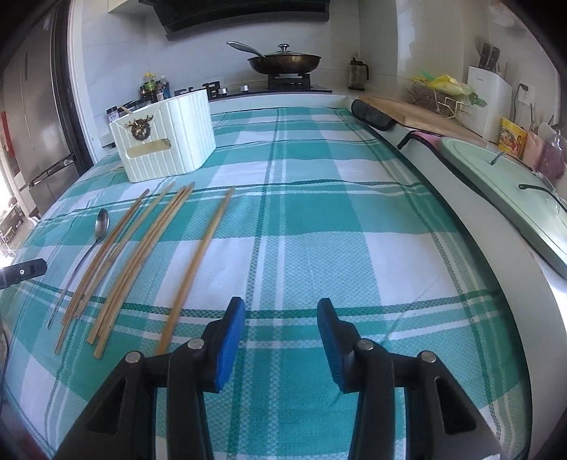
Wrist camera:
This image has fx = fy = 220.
Which one is closer to the lens, the spot at pixel (146, 250) or the spot at pixel (345, 74), in this image?
1: the spot at pixel (146, 250)
2: the spot at pixel (345, 74)
Answer:
1
I'd like the distance from the camera to the spoon at (101, 225).
1: 8.4 inches
2: 4.4 inches
Answer:
1
From the camera's point of view, is the chopsticks at (141, 255) or the holder at (166, 138) farther away?
1: the chopsticks
2: the holder
Answer:
2
